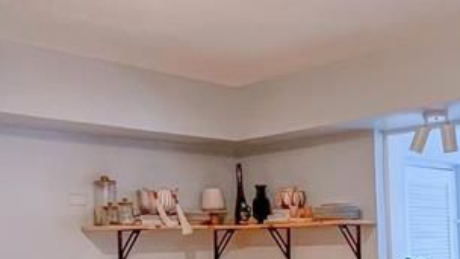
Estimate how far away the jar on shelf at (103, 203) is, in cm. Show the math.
Opposite edges: (105, 174), (105, 225)
True span ≈ 28.9 cm
Apparent span = 225 - 174 = 51 px
Focal length ≈ 640 px
Depth = focal length × true span / apparent span = 640 × 28.9 / 51 = 362.7 cm
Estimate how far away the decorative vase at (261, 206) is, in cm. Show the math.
Opposite edges: (261, 184), (261, 223)
True span ≈ 25.8 cm
Apparent span = 223 - 184 = 39 px
Depth = focal length × true span / apparent span = 640 × 25.8 / 39 = 423.4 cm
